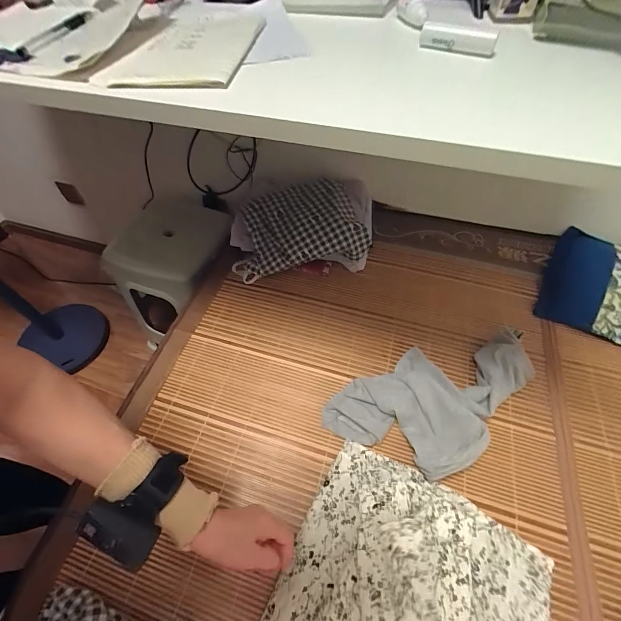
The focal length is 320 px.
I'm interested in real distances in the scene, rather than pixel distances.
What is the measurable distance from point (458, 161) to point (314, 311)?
1.540 feet

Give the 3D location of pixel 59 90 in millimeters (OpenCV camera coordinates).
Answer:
(-229, -200, 285)

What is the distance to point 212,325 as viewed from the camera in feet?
2.165

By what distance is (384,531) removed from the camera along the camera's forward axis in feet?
1.333

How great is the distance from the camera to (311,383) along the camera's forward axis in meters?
0.588

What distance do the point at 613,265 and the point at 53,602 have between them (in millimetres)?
1088

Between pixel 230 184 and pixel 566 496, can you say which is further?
pixel 230 184

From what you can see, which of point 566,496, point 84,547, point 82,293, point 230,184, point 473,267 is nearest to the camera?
point 84,547

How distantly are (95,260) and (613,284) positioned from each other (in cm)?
166.6

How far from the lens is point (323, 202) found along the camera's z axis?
70.5cm

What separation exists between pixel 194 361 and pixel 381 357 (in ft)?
1.195

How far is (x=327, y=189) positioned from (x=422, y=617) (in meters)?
0.716

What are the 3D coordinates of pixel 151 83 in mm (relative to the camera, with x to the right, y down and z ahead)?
(-139, -197, 276)

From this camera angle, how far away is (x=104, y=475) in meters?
0.308

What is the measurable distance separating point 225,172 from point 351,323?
0.554 m

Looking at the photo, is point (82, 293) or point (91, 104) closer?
point (91, 104)

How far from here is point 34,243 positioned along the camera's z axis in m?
1.367

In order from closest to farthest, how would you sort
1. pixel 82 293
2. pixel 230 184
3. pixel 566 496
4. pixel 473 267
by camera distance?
pixel 566 496 < pixel 473 267 < pixel 230 184 < pixel 82 293

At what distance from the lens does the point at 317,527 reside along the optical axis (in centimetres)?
45.0

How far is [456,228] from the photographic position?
2.609 ft

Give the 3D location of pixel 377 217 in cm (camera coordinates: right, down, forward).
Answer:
(16.7, -23.5, 81.9)

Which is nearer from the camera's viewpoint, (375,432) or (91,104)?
(91,104)

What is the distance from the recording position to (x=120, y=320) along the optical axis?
3.832 ft
